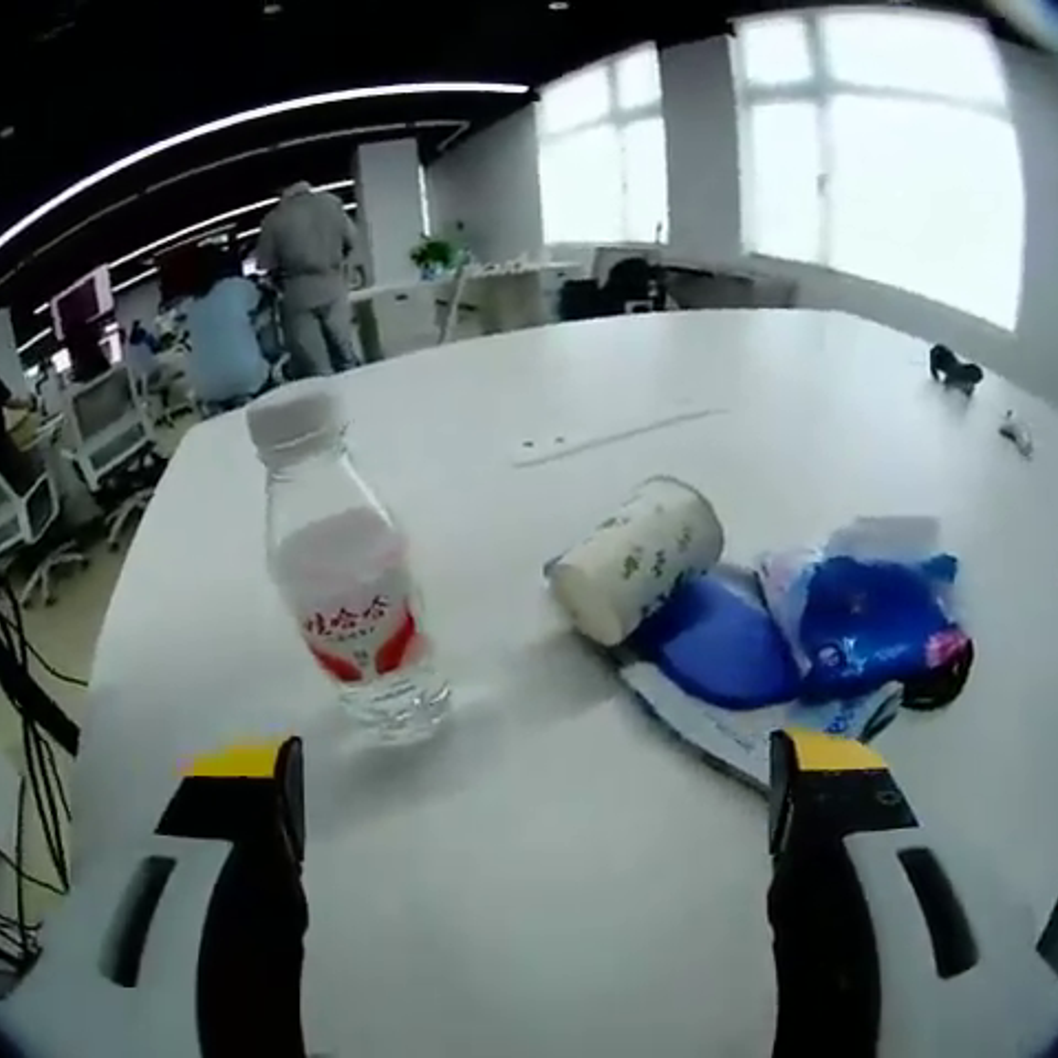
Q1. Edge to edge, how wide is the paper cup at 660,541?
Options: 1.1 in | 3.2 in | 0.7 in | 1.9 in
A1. 1.9 in

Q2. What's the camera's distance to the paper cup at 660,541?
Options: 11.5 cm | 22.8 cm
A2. 22.8 cm

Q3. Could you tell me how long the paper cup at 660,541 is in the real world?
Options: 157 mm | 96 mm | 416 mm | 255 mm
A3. 96 mm

